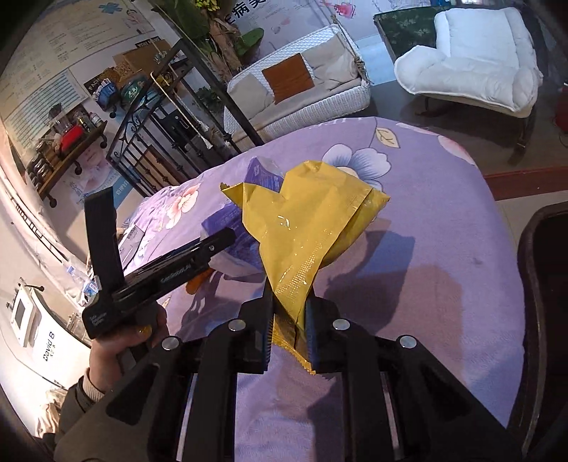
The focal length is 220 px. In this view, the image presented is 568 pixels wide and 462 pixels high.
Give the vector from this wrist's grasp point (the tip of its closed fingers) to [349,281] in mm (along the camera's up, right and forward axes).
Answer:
(-6, 48, 40)

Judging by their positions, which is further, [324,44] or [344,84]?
[324,44]

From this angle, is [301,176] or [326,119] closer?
[301,176]

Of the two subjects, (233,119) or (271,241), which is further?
(233,119)

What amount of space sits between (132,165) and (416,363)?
69.87 inches

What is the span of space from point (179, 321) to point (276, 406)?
7.50 inches

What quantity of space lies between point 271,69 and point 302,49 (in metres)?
0.309

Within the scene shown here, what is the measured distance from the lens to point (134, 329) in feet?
0.384

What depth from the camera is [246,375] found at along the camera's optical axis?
0.155 m

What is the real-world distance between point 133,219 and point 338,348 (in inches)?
46.65

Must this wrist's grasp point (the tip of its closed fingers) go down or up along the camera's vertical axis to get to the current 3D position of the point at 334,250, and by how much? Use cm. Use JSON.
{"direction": "up", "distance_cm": 2.7}

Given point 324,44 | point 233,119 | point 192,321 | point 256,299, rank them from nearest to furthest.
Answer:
point 256,299 < point 192,321 < point 324,44 < point 233,119

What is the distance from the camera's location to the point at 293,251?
0.357 ft

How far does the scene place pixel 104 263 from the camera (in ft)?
0.362

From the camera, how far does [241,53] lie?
1748 mm

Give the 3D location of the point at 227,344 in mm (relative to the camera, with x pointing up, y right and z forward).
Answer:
(-38, -20, 63)

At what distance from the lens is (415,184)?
0.621 ft

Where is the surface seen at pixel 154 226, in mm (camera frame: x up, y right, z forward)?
(9, -428, 611)

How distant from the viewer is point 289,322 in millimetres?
99

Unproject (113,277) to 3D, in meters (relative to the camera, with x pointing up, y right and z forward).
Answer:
(-0.033, -0.123, 0.114)

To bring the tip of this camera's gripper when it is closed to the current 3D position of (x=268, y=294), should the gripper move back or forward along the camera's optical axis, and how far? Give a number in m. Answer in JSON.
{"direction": "back", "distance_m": 0.032}

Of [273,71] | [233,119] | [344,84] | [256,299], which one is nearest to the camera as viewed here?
[256,299]

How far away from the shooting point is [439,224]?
0.497ft

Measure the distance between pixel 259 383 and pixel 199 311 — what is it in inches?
5.43

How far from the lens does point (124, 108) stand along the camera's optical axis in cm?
132.7

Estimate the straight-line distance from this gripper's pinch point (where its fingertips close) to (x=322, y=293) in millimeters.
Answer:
56

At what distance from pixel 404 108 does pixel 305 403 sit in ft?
5.419
